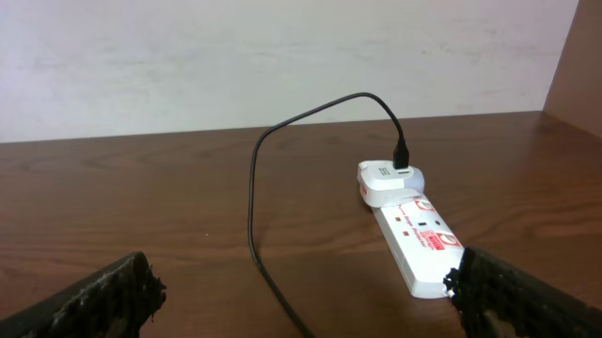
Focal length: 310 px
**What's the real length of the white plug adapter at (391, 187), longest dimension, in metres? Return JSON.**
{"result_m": 0.073}

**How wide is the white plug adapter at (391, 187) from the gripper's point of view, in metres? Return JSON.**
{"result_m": 0.051}

